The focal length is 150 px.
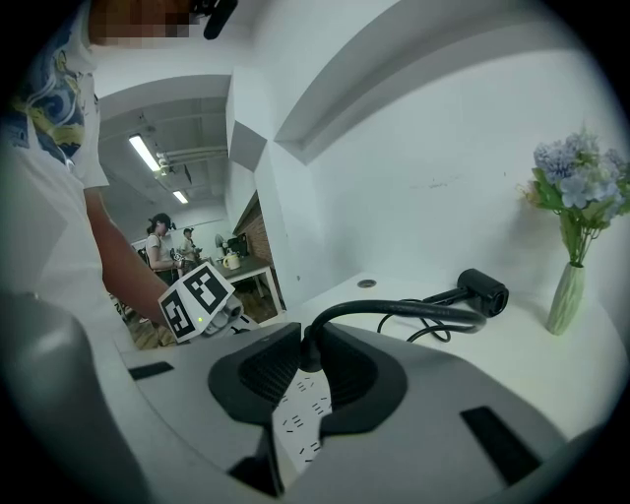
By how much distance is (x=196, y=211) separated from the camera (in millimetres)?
4275

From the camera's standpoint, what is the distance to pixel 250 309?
2096 mm

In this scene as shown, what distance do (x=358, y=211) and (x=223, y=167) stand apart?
4237 millimetres

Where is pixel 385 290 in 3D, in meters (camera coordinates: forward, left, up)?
(0.440, -0.223, -0.132)

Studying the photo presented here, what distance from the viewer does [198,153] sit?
207.9cm

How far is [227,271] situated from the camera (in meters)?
1.369

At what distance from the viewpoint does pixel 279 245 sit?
2.956 feet

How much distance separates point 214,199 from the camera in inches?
177.00

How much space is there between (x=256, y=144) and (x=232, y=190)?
7.569 feet

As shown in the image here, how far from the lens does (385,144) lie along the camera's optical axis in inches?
15.82

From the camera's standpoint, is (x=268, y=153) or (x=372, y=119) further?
(x=268, y=153)

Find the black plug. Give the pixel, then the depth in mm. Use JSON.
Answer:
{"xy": [310, 350], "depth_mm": 100}

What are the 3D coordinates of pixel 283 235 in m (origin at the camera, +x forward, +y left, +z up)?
(0.781, 0.167, 0.074)

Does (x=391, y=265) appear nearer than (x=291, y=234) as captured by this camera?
Yes

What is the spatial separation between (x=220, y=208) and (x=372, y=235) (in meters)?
5.533

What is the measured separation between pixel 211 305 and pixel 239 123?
2.893ft

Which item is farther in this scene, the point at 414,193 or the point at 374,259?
the point at 374,259

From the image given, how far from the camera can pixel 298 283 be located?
2.556ft
